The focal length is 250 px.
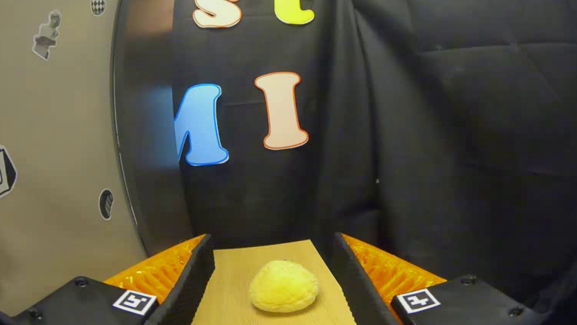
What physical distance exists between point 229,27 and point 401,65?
61.4 centimetres

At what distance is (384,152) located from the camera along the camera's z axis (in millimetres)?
809

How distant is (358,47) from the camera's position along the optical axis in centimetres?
80.2

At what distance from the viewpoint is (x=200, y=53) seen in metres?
0.70

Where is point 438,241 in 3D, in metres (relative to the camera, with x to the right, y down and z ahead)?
(0.484, 0.299, 0.651)

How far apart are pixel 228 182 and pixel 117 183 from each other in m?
0.52

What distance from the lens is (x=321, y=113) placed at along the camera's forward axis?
33.78 inches

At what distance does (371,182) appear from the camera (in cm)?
86.1

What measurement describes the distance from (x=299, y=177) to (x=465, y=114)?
0.60 m

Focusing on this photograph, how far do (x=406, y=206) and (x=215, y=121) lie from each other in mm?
705

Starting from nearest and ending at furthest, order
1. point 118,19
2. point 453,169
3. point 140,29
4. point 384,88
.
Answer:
point 118,19 → point 140,29 → point 453,169 → point 384,88

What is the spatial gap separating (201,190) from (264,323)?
51.8cm

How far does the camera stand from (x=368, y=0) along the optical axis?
0.72 m

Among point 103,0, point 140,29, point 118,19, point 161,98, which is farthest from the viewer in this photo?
point 161,98

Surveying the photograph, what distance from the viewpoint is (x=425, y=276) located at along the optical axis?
0.305 ft

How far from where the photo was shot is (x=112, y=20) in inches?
8.81

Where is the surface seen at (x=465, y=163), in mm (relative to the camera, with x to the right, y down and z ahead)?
(513, 18, 576)

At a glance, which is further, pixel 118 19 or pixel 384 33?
pixel 384 33

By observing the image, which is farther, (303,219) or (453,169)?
(303,219)

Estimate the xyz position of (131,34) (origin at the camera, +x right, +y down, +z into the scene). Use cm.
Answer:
(-24.0, -21.8, 27.1)

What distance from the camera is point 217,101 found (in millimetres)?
744

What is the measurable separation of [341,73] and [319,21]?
267mm

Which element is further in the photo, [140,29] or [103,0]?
[140,29]
